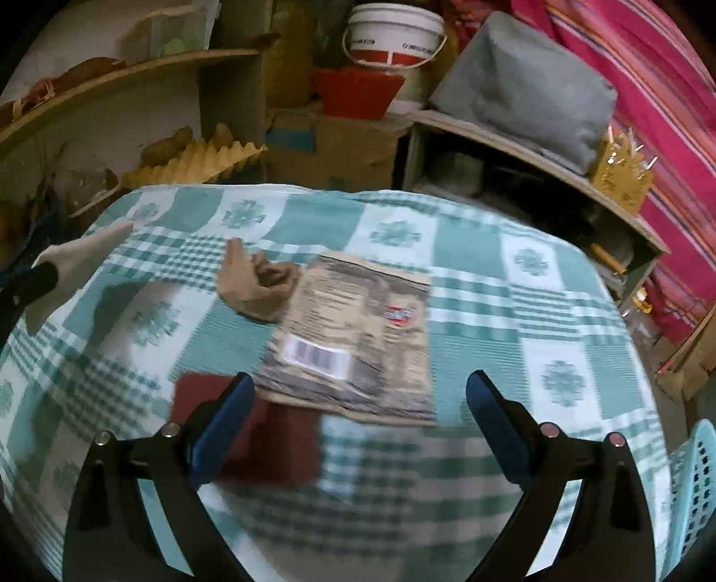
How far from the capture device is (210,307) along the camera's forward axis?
0.597 feet

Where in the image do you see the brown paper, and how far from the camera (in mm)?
[255, 287], 155 mm

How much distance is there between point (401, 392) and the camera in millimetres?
140

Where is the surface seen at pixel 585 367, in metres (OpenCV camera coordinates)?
(0.194, 0.063, 0.171)

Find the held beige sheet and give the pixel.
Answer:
(76,260)

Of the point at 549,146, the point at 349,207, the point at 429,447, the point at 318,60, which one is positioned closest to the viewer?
the point at 429,447

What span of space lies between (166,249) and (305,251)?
144 mm

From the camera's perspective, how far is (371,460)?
124mm

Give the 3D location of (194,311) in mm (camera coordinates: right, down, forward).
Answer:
(-121, 13, 177)

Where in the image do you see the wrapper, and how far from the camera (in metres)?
[358,331], 0.156 metres

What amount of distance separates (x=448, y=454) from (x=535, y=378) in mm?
92

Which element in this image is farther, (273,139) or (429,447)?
(273,139)

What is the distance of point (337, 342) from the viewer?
149mm

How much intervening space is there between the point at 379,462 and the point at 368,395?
0.121 feet

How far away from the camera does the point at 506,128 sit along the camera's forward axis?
541mm

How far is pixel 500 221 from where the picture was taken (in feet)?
0.968

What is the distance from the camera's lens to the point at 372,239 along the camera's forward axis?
0.256 metres

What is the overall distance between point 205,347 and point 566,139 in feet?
2.555

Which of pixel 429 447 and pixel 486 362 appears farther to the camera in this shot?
pixel 486 362

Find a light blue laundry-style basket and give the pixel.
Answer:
(694, 484)

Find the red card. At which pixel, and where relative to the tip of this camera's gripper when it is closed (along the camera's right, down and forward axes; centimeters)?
(278, 443), offset (-4.1, 3.7, -1.2)

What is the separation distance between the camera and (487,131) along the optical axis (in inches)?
22.02
